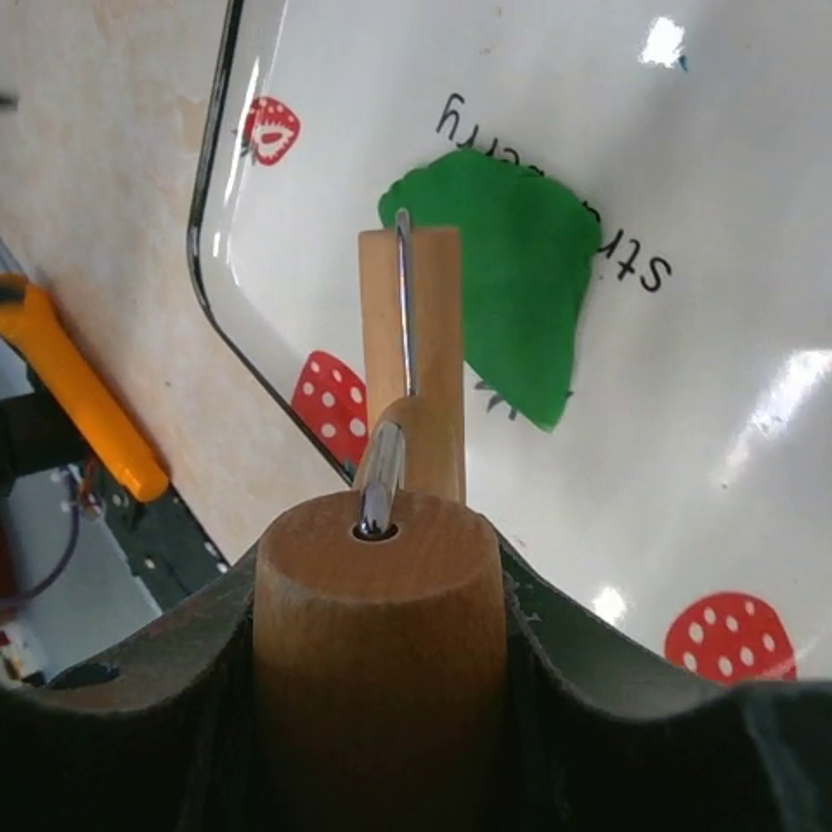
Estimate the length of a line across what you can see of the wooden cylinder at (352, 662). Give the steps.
Real size ≈ 2.5 cm
Endpoints: (255, 662), (505, 662)
Size in the image = 505 - 255 = 250 px
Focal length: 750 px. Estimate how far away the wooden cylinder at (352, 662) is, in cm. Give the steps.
Depth = focal length * real size / size in the image = 750 * 2.5 / 250 = 7.5 cm
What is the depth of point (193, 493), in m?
0.511
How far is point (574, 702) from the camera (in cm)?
3.3
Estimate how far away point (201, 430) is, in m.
0.480
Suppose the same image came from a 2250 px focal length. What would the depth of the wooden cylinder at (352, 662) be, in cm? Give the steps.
Depth = focal length * real size / size in the image = 2250 * 2.5 / 250 = 22.5 cm
